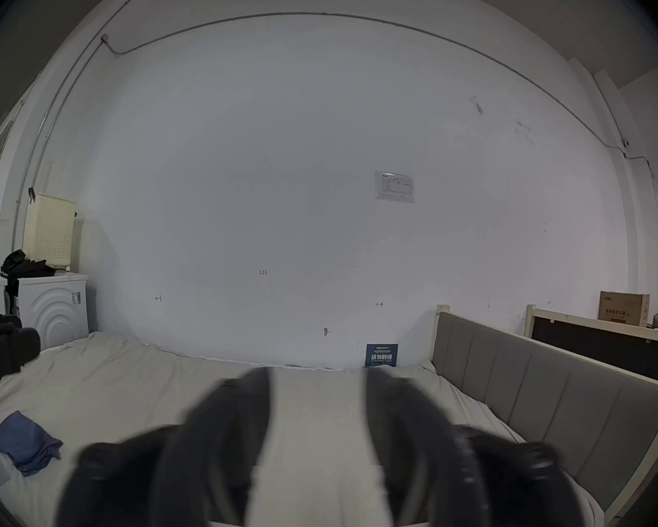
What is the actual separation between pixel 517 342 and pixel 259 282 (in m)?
1.136

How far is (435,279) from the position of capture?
1.216m

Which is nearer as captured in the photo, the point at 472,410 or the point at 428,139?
the point at 472,410

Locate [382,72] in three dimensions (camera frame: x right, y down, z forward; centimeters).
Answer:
(38.0, -131.1, 123.6)

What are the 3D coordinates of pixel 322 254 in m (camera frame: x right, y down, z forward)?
(-0.031, -0.048, 1.180)

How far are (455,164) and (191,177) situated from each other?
1.588 metres

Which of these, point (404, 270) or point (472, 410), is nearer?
point (472, 410)

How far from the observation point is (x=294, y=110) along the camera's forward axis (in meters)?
1.185

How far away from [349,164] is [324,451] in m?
1.266

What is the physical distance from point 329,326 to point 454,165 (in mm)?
1217

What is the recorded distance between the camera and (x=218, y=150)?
1.150 meters

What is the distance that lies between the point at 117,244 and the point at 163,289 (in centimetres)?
49.5

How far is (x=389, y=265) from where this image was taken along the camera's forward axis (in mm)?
1202

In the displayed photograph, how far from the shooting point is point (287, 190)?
1175mm

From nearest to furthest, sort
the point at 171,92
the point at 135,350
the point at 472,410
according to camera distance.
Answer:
1. the point at 472,410
2. the point at 135,350
3. the point at 171,92

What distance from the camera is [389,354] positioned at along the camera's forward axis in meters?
1.183

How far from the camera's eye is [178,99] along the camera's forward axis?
1.131 metres

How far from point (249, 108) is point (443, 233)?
4.466 ft

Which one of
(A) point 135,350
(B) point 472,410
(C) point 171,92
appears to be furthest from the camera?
(C) point 171,92

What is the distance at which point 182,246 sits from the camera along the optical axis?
112.8 cm

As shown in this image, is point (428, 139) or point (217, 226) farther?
point (428, 139)

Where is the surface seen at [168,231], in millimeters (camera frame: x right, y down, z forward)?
(-914, -189, 1123)

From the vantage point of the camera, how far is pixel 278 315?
1.153 meters
